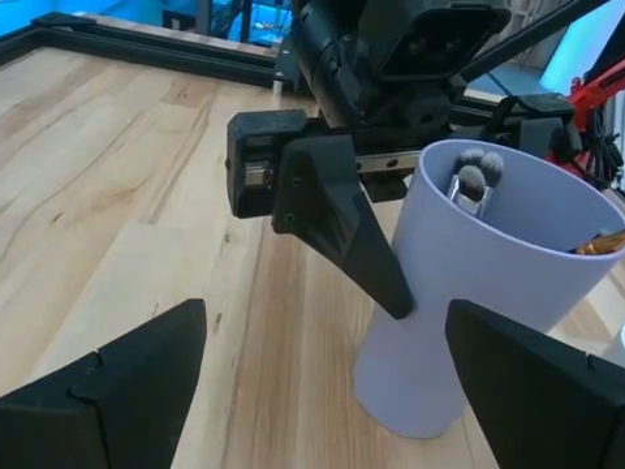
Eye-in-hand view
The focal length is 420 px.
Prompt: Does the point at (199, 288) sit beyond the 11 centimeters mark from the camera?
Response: Yep

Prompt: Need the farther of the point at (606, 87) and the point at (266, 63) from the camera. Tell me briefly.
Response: The point at (266, 63), I'd say.

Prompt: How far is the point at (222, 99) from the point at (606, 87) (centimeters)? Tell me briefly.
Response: ~44.3 centimeters

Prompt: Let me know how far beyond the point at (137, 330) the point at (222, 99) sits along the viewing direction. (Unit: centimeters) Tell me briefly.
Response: 42.3 centimeters farther.

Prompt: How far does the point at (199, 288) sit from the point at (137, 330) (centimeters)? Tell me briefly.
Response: Approximately 18.6 centimeters.

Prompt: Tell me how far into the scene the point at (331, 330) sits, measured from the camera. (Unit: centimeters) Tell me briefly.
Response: 25.9 centimeters.

